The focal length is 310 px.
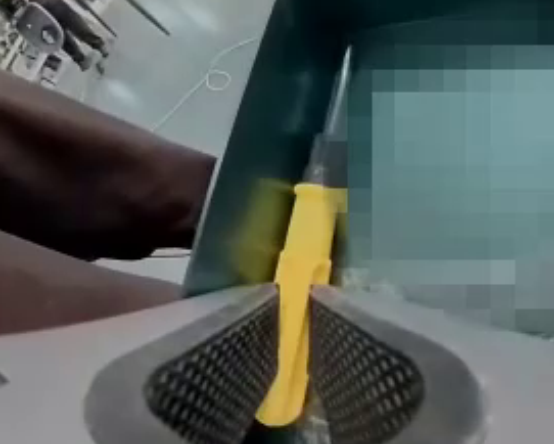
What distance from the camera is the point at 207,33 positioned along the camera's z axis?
1.57 meters

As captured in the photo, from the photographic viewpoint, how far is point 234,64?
1.38m

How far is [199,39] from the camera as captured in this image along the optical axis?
1.60 metres

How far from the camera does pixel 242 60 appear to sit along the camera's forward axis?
4.431 ft
